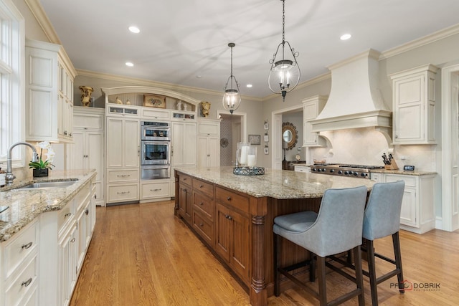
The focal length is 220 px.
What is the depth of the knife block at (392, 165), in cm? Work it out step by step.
Endpoints: (384, 166), (398, 166)
Actual size ≈ 22.9 cm
Size in the image = 398 − 384 = 14 px
Distance from the camera = focal length × actual size / size in the image = 220 × 22.9 / 14 = 359.9 cm
